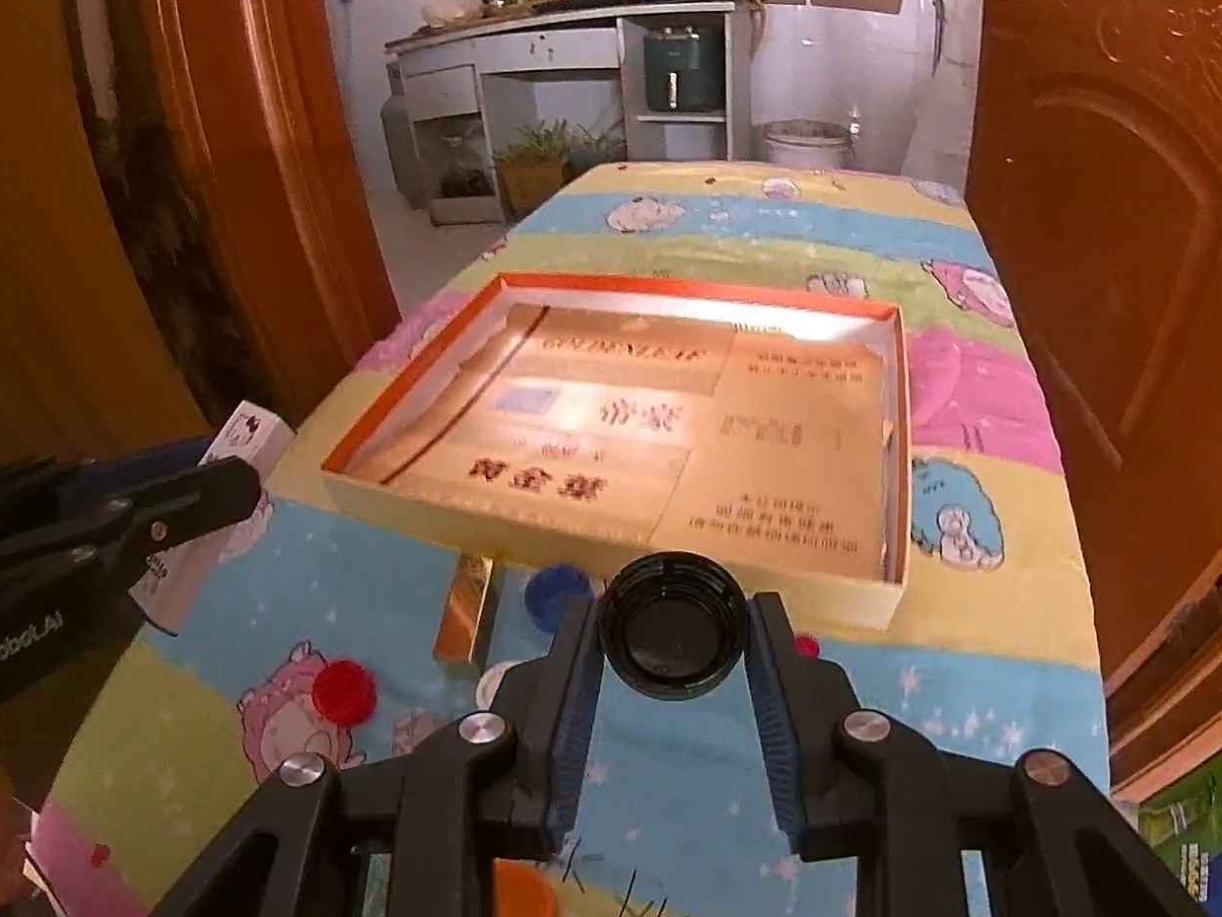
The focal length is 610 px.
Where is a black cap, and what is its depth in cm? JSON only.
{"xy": [674, 640], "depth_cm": 12.0}
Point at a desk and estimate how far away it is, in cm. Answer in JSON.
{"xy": [999, 674], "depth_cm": 22.5}
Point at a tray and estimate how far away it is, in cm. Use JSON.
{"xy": [896, 458], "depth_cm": 29.9}
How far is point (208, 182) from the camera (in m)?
0.27
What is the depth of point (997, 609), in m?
0.25
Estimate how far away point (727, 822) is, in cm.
19.1
